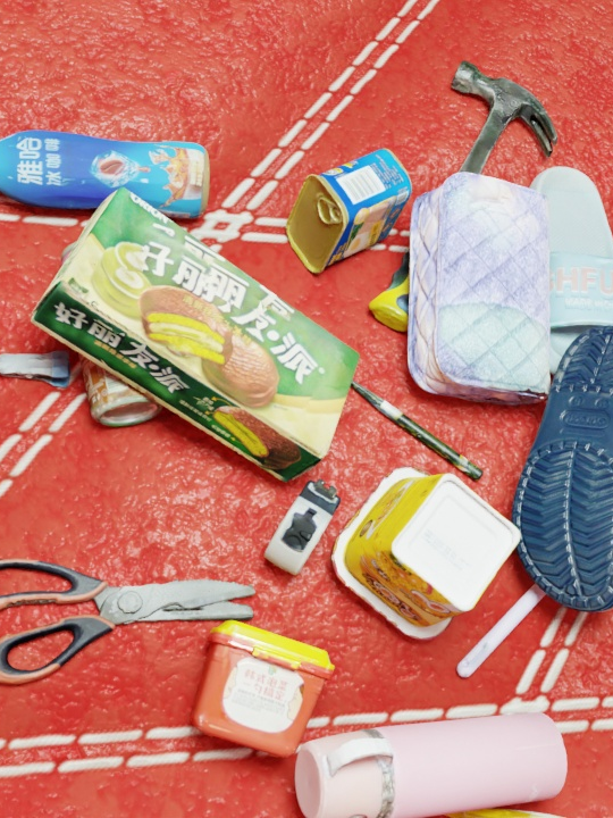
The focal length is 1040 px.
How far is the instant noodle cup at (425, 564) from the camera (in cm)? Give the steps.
Edge pixels: (474, 491), (375, 610)
True span ≈ 11.9 cm
Span in pixels = √((474 - 375)² + (610 - 491)²) = 155 px
Distance = focal length · true span / span in pixels = 1040 · 11.9 / 155 = 79.8 cm
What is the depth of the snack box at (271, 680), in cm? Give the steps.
Edge pixels: (210, 634), (331, 675)
True span ≈ 9.3 cm
Span in pixels = √((331 - 210)² + (675 - 634)²) = 128 px
Distance = focal length · true span / span in pixels = 1040 · 9.3 / 128 = 75.6 cm
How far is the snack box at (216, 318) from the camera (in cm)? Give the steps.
Edge pixels: (69, 250), (336, 428)
True span ≈ 25.0 cm
Span in pixels = √((336 - 69)² + (428 - 250)²) = 321 px
Distance = focal length · true span / span in pixels = 1040 · 25.0 / 321 = 81.0 cm
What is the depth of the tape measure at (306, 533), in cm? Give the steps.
Edge pixels: (327, 485), (279, 568)
True span ≈ 7.5 cm
Span in pixels = √((327 - 279)² + (568 - 485)²) = 96 px
Distance = focal length · true span / span in pixels = 1040 · 7.5 / 96 = 81.2 cm
